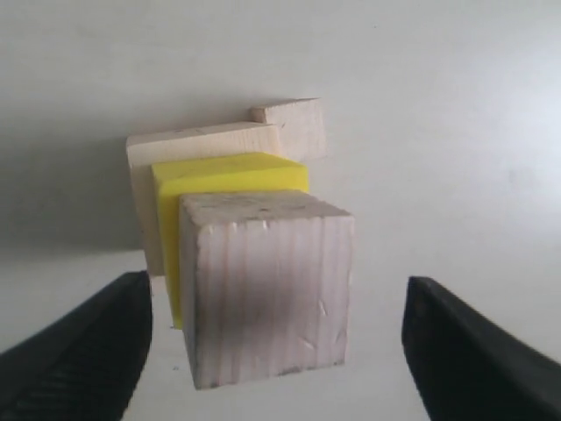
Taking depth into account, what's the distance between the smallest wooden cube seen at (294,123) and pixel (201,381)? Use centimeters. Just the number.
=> 18.4
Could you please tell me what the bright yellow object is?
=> It is a yellow block, partly hidden behind a pale wooden one.
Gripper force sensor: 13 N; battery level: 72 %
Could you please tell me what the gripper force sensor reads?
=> The gripper force sensor reads 13 N.
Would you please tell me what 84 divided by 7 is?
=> 84 divided by 7 is 12.
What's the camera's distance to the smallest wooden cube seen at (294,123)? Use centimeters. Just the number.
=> 27.8
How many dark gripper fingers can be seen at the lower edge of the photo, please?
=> Two fingers
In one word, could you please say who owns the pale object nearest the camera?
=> I'm sorry, but I can't tell who owns it from a photo.
